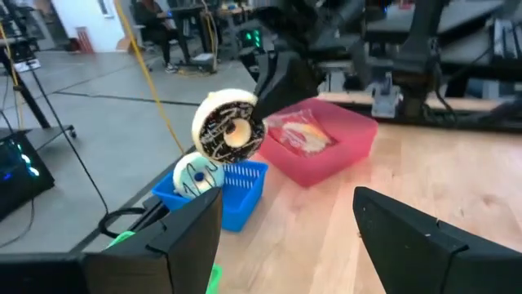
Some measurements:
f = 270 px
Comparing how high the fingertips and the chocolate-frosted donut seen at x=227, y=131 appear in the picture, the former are lower.
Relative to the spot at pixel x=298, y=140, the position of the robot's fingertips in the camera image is lower.
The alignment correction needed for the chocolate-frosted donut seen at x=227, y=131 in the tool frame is 5.0 centimeters left and 2.4 centimeters down.
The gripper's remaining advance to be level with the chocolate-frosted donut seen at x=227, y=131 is 17.9 centimeters.
